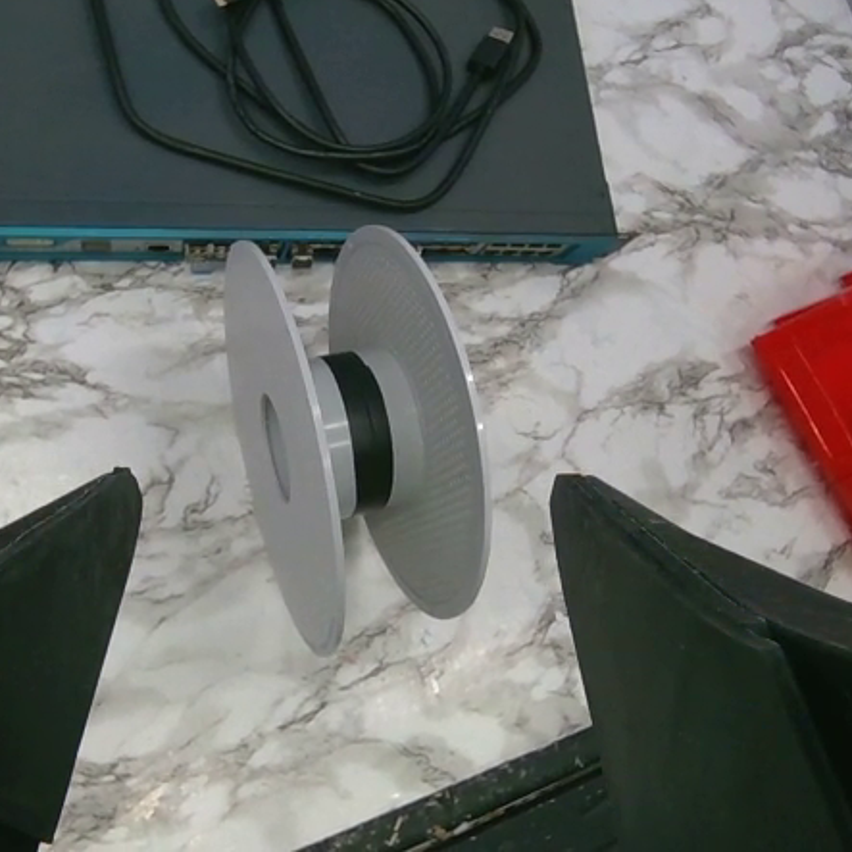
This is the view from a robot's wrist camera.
How far forward, along the gripper's axis, is the spool at <426, 458> from the tips of the jaws?
[A] 11.8cm
[B] 5.9cm
[A]
distance left right from fingers to the spool at <426, 458>?
[A] right: 2.6cm
[B] left: 2.6cm
[A]
